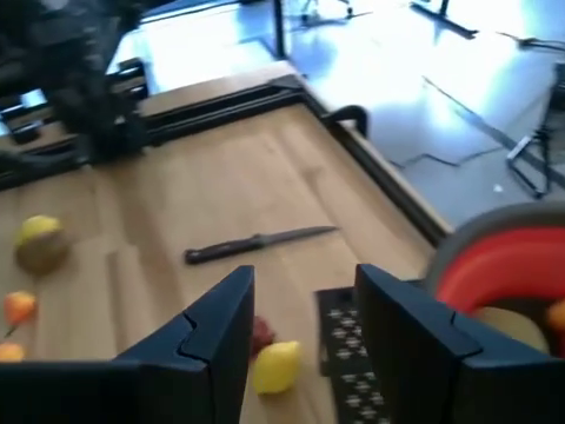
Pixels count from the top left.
What's the as-the-crow-flies distance from the spot at column 418, row 37 to the spot at column 244, row 231?
[A] 5.64 meters
[B] 2.95 meters
[C] 10.77 meters
[D] 1.54 meters
B
The spot at column 22, row 165 or the spot at column 277, row 368, farther from camera?
[A] the spot at column 22, row 165
[B] the spot at column 277, row 368
A
I need to know which is nearer the camera, the spot at column 60, row 179 or the spot at column 244, row 231.
[A] the spot at column 244, row 231
[B] the spot at column 60, row 179
A
